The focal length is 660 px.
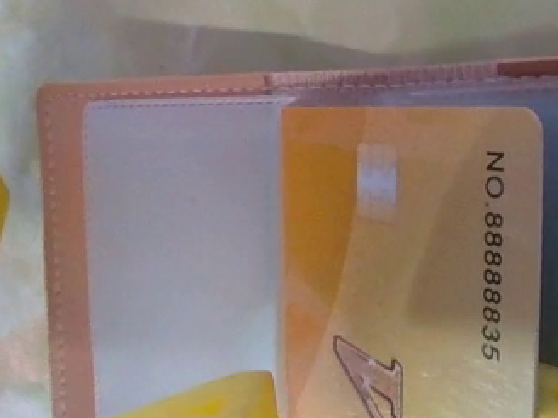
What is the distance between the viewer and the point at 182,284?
0.471 ft

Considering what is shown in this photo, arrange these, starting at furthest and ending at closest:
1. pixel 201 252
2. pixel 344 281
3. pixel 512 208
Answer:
pixel 201 252 > pixel 344 281 > pixel 512 208

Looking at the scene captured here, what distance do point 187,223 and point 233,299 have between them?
19 millimetres

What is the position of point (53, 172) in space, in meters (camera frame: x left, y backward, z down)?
(0.054, -0.168, -0.009)

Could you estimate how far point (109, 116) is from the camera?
15.3 cm

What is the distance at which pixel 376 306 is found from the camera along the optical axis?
3.48 inches

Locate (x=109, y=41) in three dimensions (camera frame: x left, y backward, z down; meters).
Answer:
(0.042, -0.171, -0.042)

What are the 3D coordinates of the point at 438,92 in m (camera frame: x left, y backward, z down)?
(-0.025, -0.102, -0.018)

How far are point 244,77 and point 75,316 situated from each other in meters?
0.078

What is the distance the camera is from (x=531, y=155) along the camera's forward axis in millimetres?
69

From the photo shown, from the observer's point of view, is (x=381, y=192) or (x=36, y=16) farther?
(x=36, y=16)

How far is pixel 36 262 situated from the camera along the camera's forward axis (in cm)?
21.0

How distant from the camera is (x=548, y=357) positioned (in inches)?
3.55

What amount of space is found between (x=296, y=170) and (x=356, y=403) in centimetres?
3.3

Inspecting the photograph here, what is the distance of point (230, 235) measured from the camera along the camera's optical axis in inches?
5.22

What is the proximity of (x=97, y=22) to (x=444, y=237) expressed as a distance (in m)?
0.127

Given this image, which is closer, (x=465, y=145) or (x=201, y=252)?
(x=465, y=145)

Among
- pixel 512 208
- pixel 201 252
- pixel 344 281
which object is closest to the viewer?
pixel 512 208

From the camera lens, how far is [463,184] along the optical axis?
76mm

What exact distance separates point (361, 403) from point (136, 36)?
4.22 inches

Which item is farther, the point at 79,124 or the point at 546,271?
the point at 79,124

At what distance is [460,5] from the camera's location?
9.8cm

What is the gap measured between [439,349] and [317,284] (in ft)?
0.069
